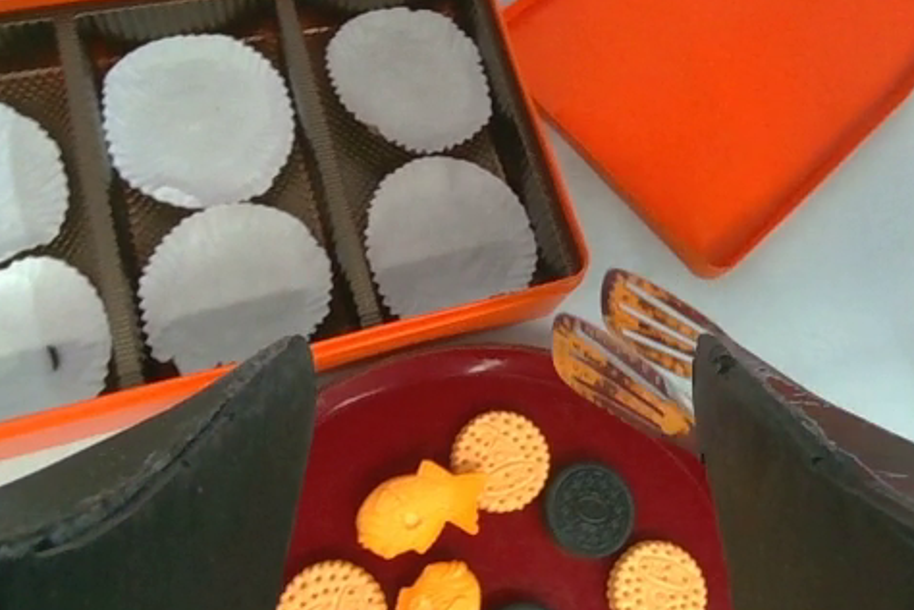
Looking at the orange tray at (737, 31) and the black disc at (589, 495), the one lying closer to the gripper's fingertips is the black disc.
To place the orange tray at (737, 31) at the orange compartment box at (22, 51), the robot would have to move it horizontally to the left in the image.
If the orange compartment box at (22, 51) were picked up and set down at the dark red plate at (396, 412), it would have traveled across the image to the right.
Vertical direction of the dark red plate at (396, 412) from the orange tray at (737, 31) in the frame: down
